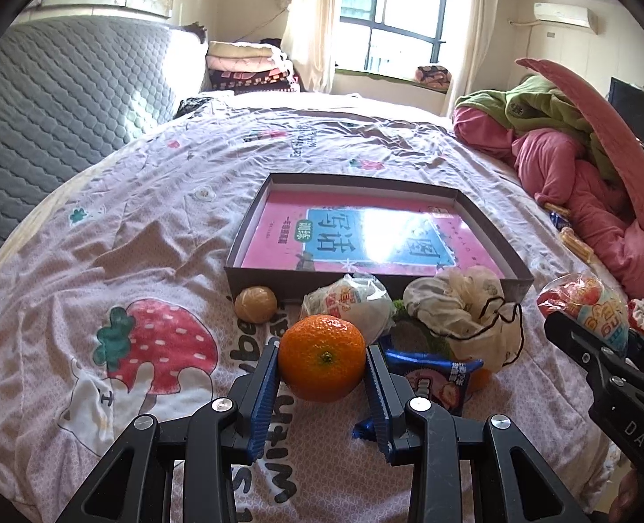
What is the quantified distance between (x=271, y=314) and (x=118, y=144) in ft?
2.910

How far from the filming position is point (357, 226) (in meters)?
0.325

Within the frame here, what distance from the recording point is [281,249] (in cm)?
28.2

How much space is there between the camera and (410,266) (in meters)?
0.269

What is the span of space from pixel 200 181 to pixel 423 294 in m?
0.375

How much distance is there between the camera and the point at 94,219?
11.94 inches

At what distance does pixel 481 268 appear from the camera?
0.604 feet

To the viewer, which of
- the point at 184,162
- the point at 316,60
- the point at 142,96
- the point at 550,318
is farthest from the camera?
the point at 316,60

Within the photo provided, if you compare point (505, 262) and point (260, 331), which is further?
point (505, 262)

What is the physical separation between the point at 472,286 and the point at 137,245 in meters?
0.339

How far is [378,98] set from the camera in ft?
8.086

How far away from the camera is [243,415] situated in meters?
0.069

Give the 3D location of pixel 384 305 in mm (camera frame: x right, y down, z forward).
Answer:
(36, 25, 152)

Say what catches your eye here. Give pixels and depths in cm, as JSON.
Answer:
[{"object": "bedsheet", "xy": [109, 228], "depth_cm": 28.9}]

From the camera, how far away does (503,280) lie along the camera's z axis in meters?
0.215

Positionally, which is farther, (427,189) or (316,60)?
(316,60)

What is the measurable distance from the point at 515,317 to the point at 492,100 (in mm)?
1096

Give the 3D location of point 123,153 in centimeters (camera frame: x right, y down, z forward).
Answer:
(-53.3, -30.5, 55.0)
